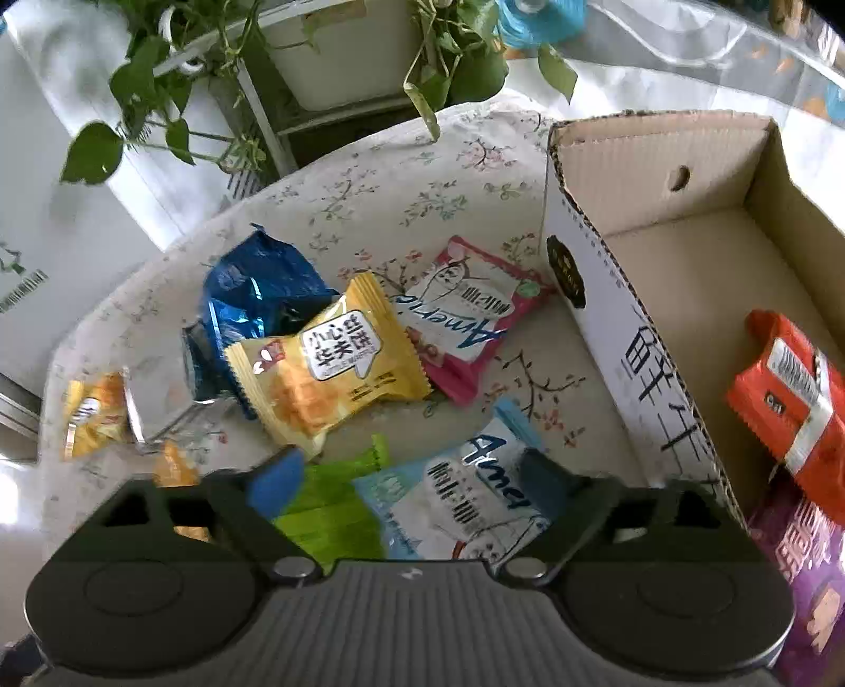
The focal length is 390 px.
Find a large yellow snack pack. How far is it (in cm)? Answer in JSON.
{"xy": [353, 356], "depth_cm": 17.7}
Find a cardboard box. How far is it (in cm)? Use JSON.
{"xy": [679, 225], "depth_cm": 19.2}
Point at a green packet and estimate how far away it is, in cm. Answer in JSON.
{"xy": [327, 521], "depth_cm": 15.0}
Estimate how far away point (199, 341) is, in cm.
19.5
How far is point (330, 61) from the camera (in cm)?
39.0
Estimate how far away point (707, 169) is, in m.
0.161
